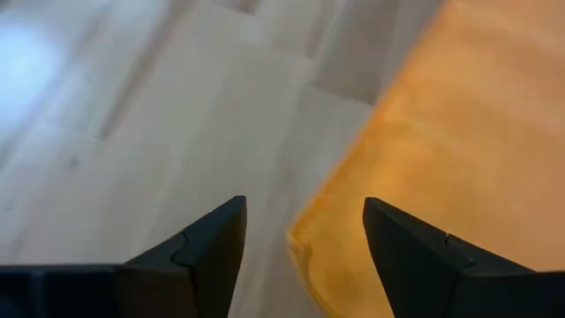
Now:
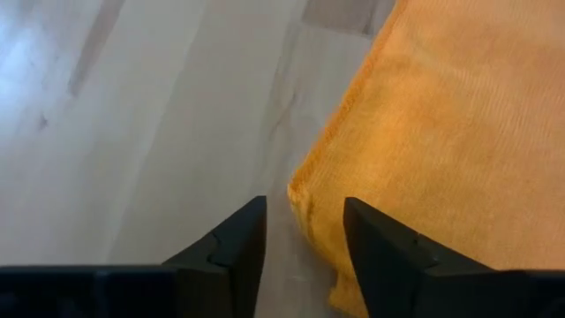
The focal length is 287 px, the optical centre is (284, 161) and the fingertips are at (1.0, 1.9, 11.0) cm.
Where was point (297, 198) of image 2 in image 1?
[296, 245]
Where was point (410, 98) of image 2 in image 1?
[405, 161]
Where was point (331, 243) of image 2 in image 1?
[326, 293]
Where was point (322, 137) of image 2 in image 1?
[323, 190]
